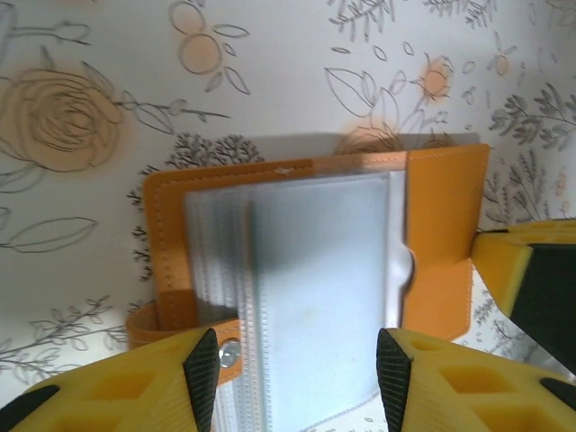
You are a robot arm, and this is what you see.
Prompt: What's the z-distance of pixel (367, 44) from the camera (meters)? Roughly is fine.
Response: About 0.13 m

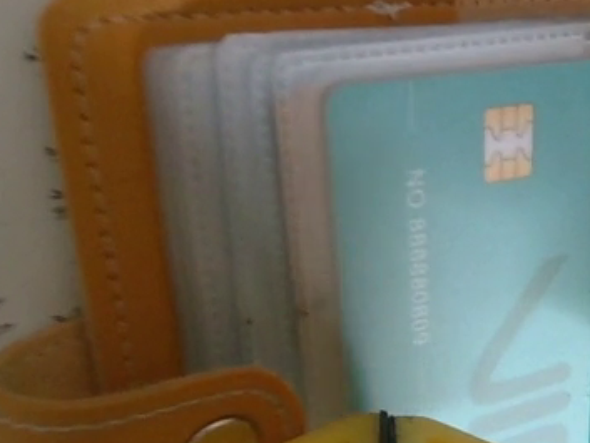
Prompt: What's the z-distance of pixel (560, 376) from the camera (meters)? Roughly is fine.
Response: About 0.10 m

